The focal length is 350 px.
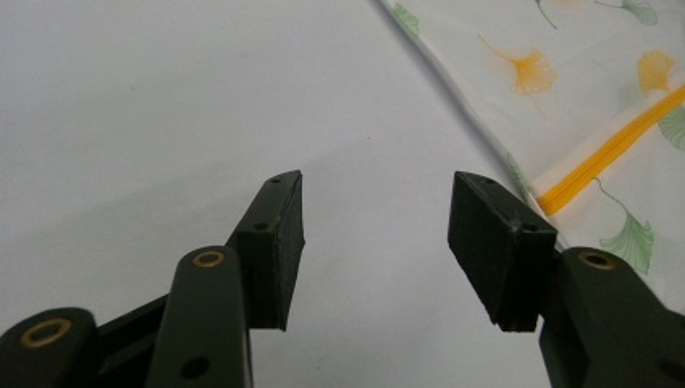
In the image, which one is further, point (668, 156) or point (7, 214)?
point (668, 156)

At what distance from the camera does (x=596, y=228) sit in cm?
20.9

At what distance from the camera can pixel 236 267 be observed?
0.225 ft

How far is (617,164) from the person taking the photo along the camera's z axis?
23.4cm

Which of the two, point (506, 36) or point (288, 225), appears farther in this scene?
point (506, 36)

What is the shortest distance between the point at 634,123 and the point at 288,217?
288 millimetres

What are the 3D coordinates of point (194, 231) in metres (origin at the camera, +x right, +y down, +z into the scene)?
(-0.063, 0.016, 0.149)

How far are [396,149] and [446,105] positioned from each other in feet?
0.161

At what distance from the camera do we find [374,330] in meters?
0.154

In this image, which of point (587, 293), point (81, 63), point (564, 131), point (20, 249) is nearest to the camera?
point (587, 293)

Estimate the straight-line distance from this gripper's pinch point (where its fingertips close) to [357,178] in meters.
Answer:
0.068

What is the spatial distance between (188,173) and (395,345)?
11.9 cm

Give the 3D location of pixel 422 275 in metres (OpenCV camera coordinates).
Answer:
(0.038, 0.039, 0.169)

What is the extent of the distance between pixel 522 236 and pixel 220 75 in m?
0.162

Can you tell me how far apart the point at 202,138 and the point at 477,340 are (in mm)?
161

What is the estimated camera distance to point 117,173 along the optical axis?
0.148 metres

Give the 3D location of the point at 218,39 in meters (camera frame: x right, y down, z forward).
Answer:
(-0.066, -0.082, 0.186)

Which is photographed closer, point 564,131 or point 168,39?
point 168,39

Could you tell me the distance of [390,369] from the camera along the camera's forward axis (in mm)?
150

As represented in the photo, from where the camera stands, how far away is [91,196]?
143 millimetres

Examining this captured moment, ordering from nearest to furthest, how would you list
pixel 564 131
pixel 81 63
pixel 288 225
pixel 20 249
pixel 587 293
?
pixel 587 293
pixel 288 225
pixel 20 249
pixel 81 63
pixel 564 131

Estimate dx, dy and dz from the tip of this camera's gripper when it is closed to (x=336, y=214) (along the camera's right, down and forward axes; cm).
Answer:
(-1.3, 0.8, 5.7)

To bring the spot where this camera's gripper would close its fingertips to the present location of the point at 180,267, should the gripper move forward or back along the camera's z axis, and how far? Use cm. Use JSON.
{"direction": "back", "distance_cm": 4.3}

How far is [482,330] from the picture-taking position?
16.7 centimetres

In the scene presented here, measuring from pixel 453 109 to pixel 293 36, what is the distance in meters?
0.104

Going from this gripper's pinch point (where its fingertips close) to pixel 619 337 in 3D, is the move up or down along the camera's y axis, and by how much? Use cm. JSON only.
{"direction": "down", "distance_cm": 1.9}

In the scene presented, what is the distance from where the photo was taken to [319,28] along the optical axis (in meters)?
0.207
